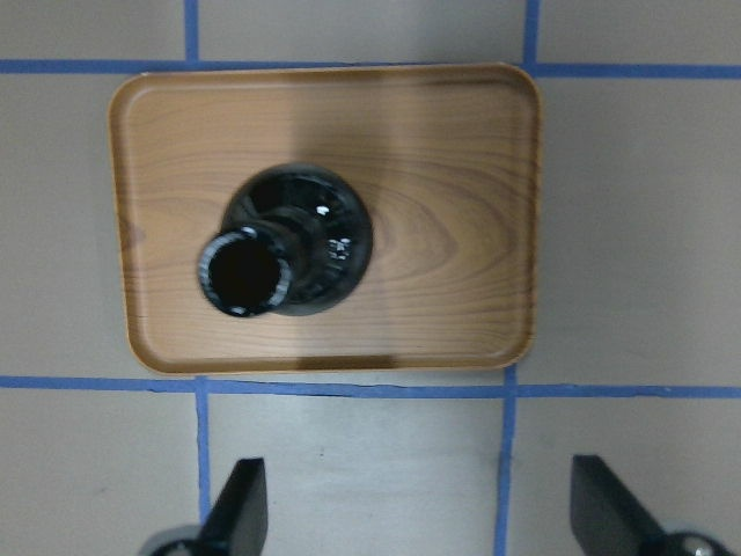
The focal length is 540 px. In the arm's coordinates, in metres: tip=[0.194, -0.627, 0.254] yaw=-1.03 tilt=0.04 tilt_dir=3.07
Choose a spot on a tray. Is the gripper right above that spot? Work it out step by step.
Tray: at (435, 144)
Spot straight below the gripper: (397, 308)
Offset right in the image ≈ 0.028 m
Offset up in the image ≈ 0.123 m
Image right, in the arm's axes = (cos(yaw), sin(yaw)) = (cos(-1.03), sin(-1.03)) = (0.515, -0.857)
Image up, in the arm's axes = (-sin(yaw), cos(yaw)) = (0.857, 0.515)
Move = offset right × image right + offset up × image up = 0.028 × (0.515, -0.857) + 0.123 × (0.857, 0.515) = (0.120, 0.039) m
Target = tip + move = (0.194, -0.627) + (0.120, 0.039) = (0.314, -0.588) m
Distance to move = √(0.120² + 0.039²) = 0.126 m
Lined up (within 0.02 m)? 0.126 ≥ 0.02, so no
